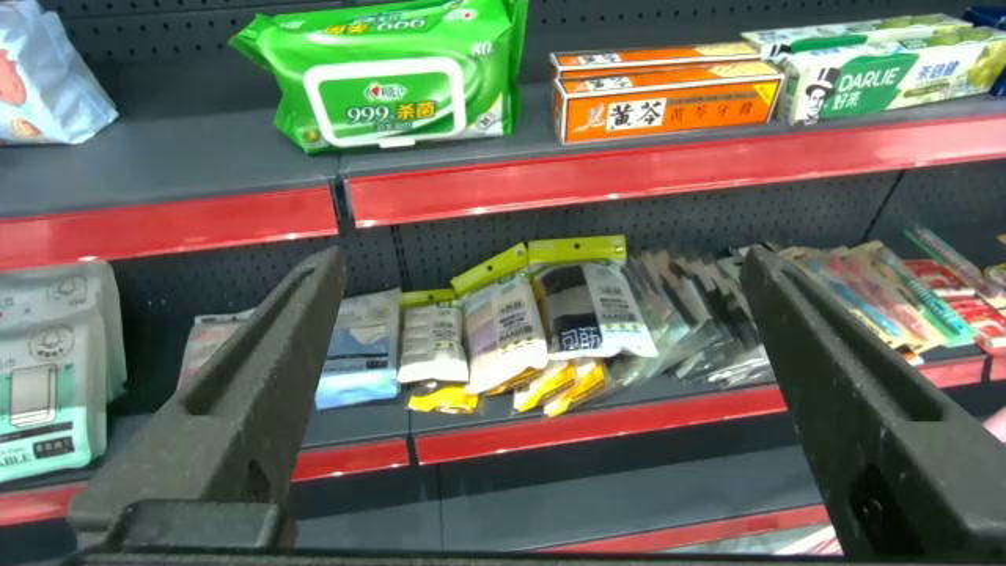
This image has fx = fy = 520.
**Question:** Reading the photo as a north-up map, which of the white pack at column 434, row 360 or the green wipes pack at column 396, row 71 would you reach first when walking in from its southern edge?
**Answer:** the white pack

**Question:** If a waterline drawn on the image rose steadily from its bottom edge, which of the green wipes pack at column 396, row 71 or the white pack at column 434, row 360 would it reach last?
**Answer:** the green wipes pack

